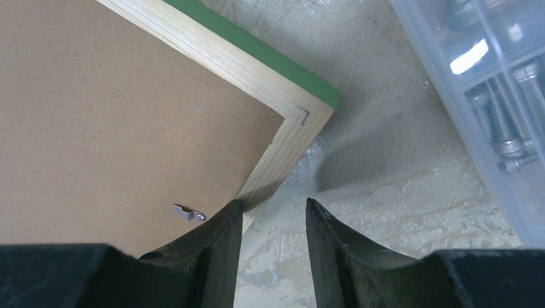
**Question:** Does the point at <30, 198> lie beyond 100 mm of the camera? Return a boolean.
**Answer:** True

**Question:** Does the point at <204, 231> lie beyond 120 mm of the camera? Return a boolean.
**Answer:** False

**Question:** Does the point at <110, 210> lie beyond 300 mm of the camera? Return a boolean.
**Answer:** False

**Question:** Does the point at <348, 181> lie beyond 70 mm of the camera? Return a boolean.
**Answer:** True

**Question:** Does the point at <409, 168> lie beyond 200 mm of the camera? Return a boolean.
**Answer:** False

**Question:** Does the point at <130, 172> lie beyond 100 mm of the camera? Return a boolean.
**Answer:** True

